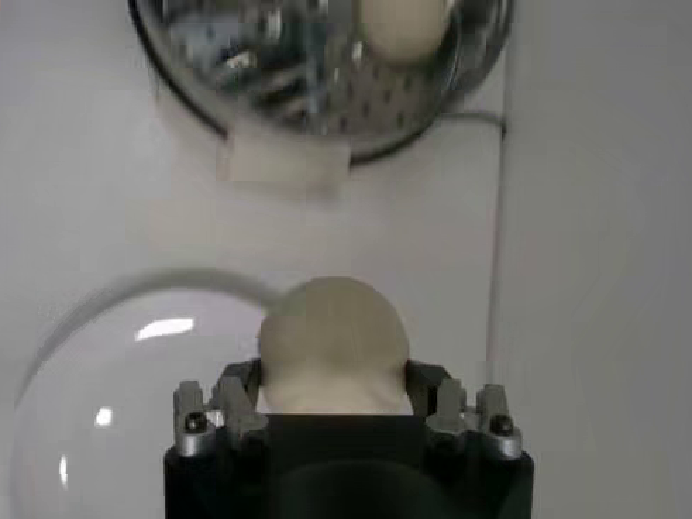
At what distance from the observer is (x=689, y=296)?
0.363 meters

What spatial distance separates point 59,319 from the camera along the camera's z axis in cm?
43.1

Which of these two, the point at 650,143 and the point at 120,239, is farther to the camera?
the point at 120,239

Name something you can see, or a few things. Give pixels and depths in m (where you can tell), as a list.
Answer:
- plate (93,408): 0.428 m
- bun (331,339)
- steamer basket (320,71): 0.389 m

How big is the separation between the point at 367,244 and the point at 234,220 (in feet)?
0.501

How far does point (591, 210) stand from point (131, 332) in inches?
18.25

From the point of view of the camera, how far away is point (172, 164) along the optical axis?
1.567 ft

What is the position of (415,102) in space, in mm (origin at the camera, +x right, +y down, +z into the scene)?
(59, -137, 409)

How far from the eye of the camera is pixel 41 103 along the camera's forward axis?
444 millimetres

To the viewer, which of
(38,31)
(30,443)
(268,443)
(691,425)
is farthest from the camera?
(38,31)

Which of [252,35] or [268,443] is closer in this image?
[268,443]

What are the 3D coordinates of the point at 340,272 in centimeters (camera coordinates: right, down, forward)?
(-0.8, 1.5, 52.3)

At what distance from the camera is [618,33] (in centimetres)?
47.4

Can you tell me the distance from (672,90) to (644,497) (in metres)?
0.328

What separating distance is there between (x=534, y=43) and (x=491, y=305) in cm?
33.2

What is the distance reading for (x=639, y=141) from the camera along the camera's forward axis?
0.427m

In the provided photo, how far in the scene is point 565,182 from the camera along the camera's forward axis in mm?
500

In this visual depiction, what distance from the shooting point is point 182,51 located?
0.349 metres
